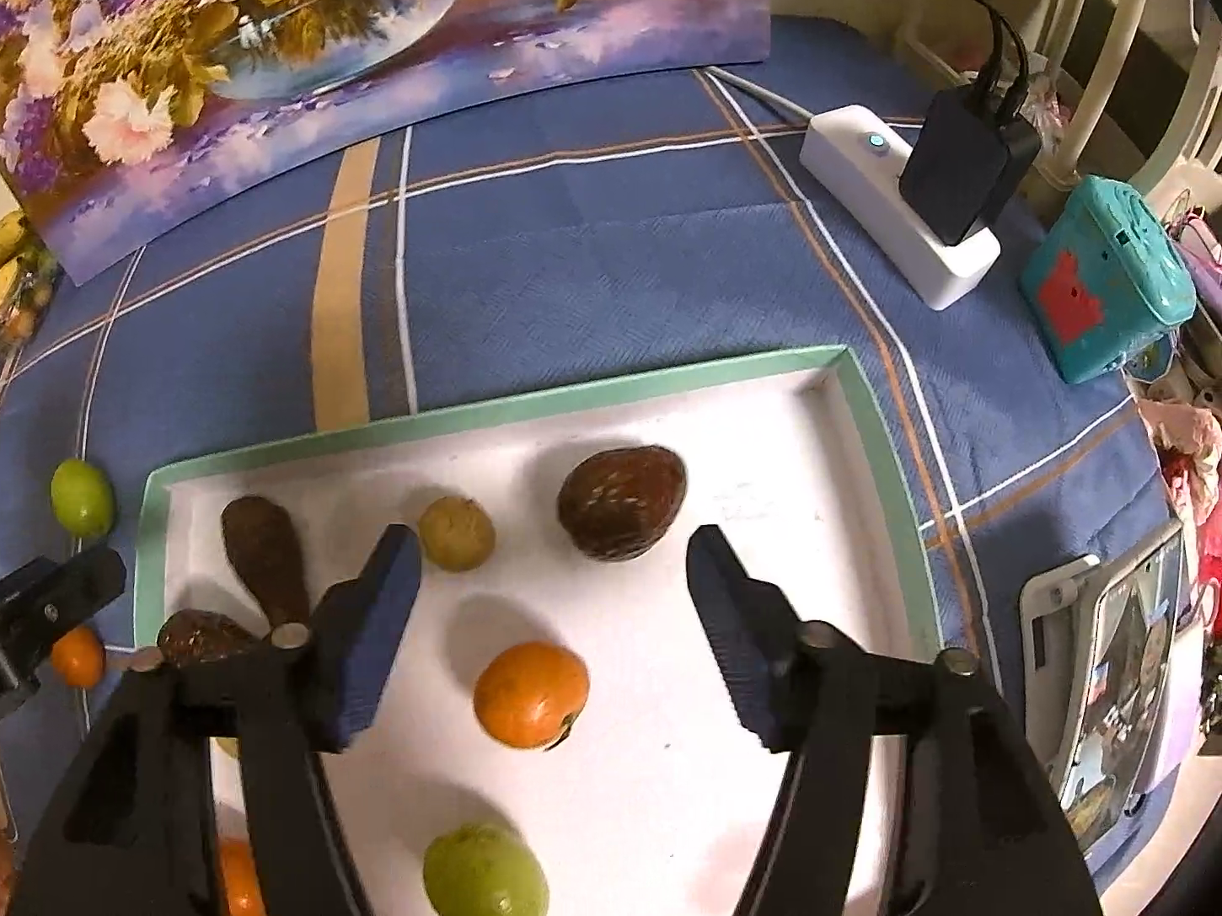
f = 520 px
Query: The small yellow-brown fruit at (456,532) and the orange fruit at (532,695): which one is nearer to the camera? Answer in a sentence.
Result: Checking the small yellow-brown fruit at (456,532) against the orange fruit at (532,695), the one with less depth is the orange fruit.
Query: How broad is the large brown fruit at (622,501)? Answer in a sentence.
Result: In reality, the large brown fruit at (622,501) is 4 cm wide.
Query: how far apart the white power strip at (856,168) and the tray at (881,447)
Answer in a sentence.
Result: Measured in 3D, the distance from the white power strip to the tray is 14 cm.
